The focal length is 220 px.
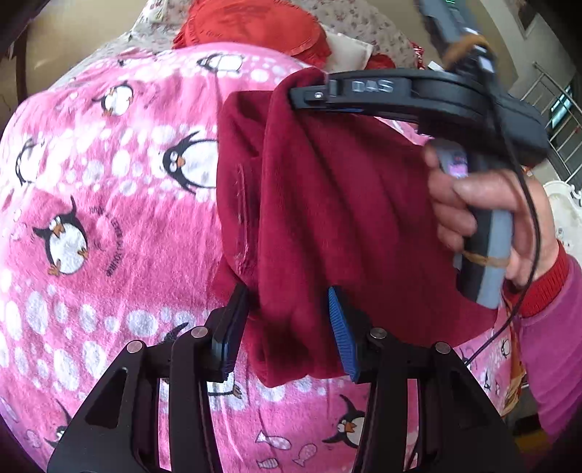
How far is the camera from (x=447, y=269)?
6.55 inches

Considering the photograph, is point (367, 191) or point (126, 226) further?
point (367, 191)

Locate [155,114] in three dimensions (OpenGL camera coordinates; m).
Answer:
(-0.106, 0.100, -0.136)

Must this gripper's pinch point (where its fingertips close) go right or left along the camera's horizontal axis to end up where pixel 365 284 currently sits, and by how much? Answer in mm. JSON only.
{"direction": "right", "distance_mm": 51}

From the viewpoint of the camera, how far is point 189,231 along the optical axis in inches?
5.55

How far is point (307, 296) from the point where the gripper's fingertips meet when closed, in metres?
0.017

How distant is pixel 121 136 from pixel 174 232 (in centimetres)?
9.4

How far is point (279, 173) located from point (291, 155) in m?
0.016

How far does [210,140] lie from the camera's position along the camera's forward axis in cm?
15.3

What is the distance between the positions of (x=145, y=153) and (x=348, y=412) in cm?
24.8

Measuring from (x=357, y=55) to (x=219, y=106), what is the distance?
70.2 centimetres

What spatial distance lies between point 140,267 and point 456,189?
0.190m

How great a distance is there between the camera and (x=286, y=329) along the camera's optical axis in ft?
0.389

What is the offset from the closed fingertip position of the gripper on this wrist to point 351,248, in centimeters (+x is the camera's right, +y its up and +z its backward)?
(3.9, 2.9, -0.4)

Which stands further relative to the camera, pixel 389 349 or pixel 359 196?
pixel 359 196

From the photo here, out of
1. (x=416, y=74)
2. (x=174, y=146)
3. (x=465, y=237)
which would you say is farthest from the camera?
(x=174, y=146)

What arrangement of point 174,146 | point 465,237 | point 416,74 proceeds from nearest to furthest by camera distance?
point 416,74 < point 465,237 < point 174,146

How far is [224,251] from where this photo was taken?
0.133 meters

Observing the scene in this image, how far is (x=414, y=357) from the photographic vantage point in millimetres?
66

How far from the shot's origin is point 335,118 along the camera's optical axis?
0.151m

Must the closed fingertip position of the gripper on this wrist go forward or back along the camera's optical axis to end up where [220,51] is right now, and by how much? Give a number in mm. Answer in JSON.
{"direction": "forward", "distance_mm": 56}

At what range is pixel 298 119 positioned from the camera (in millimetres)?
137

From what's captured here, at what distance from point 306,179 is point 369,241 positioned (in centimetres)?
5.9

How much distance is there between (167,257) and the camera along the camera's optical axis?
0.126m

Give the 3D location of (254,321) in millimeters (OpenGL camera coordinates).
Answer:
(-19, -47, -120)

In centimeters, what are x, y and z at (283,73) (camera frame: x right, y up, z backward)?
(-0.5, 18.5, -20.3)
